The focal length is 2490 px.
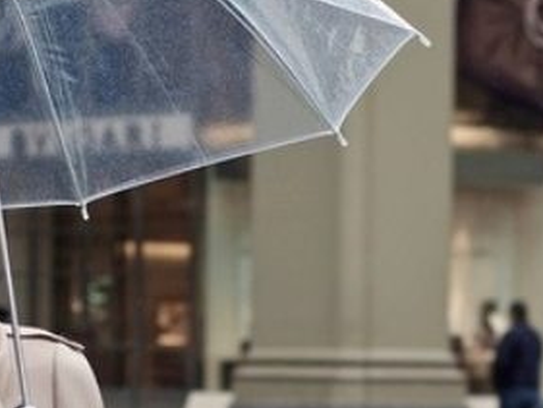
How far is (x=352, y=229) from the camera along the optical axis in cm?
2643

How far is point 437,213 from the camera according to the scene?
88.6ft

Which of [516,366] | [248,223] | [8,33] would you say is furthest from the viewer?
[248,223]

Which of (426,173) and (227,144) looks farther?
(426,173)

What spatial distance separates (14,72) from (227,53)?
61 centimetres

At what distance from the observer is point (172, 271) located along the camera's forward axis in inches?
1148

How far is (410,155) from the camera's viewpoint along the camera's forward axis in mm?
26848

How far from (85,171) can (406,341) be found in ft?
72.2

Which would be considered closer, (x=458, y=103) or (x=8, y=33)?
(x=8, y=33)

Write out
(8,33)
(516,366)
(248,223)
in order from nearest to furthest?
(8,33) → (516,366) → (248,223)

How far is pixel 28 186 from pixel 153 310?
24.4 metres

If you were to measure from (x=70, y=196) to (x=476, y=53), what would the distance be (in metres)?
23.4

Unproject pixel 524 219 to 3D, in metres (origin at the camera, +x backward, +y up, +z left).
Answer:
(-29.07, -0.18, -2.95)

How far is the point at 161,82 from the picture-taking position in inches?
198

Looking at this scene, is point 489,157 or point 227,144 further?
point 489,157

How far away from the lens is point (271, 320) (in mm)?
26953

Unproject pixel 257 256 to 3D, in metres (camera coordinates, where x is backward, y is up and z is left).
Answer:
(-27.24, -0.57, 0.15)

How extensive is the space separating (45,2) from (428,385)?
2206 centimetres

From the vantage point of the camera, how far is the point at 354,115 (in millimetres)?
25784

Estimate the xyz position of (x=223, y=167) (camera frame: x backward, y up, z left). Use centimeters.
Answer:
(-2852, 42, 55)

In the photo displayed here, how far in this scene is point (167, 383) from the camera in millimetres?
28610

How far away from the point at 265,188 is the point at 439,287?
85.6 inches

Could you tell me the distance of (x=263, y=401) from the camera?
26639 mm
